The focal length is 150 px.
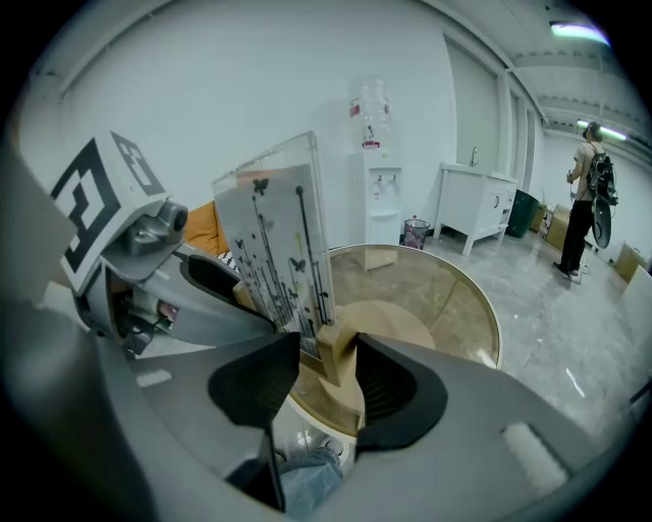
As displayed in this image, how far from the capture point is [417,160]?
1050 mm

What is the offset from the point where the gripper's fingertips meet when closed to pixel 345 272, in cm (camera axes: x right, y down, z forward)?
(7.7, 0.3, 50.7)

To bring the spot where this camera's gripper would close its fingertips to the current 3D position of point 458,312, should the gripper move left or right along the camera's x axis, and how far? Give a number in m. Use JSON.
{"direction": "right", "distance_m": 0.404}

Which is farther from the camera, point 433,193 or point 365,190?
point 433,193

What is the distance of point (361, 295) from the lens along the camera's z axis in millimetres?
648

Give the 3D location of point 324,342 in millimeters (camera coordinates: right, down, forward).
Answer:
(-2, 46, 78)

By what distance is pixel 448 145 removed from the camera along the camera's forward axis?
1.02 meters

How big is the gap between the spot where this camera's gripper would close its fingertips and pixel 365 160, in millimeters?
895

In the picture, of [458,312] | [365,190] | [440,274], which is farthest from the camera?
[365,190]

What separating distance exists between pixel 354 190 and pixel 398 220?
1.202 feet

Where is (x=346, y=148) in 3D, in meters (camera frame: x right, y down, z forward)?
(0.127, -0.769, 0.928)

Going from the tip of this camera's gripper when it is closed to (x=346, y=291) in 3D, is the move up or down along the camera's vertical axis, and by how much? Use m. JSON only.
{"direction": "down", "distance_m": 0.084}

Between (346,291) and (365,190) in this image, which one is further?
(365,190)

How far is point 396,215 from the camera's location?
3.102 ft

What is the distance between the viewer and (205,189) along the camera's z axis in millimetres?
832

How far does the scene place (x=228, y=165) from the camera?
0.81 metres

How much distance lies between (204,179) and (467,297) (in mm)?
1477

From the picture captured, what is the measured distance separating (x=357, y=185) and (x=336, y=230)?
0.41 meters

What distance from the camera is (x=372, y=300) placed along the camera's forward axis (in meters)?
0.65

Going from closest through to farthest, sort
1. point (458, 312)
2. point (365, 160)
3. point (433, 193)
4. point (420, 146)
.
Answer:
point (458, 312), point (365, 160), point (420, 146), point (433, 193)

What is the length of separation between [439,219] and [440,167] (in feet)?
1.68

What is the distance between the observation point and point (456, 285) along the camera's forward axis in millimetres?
399

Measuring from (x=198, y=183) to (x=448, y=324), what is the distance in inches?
60.14

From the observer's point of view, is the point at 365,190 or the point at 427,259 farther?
the point at 365,190

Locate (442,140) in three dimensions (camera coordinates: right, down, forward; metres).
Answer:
(1.034, -1.076, 0.984)

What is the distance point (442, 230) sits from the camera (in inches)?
57.25

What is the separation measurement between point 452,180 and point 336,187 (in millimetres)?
1077
